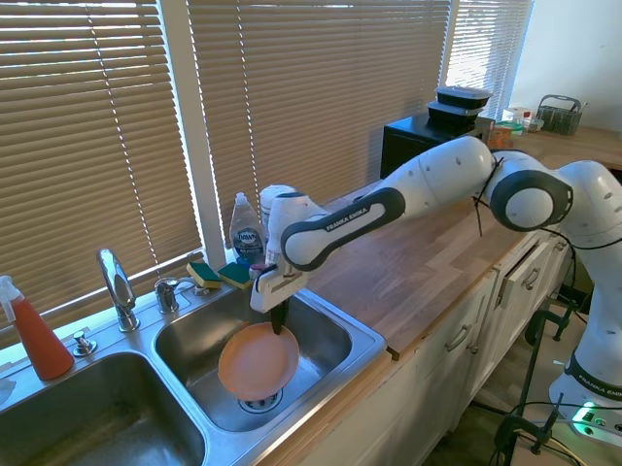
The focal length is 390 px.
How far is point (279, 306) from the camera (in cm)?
92.9
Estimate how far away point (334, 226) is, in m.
0.734
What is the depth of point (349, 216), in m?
0.725
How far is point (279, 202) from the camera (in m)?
0.850
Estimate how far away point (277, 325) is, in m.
0.954
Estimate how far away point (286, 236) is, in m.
0.775
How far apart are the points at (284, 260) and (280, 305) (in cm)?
12.7
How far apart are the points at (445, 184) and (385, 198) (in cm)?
11.0
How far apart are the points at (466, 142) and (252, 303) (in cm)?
54.1
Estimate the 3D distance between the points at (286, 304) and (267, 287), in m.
0.127
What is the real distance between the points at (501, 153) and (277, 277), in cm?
51.8
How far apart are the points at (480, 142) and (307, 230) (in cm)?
35.0
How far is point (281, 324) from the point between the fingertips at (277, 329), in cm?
2.1
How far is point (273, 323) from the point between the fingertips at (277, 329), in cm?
2.3
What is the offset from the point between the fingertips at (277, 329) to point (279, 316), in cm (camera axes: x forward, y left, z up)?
-3.1, -0.7, 4.1
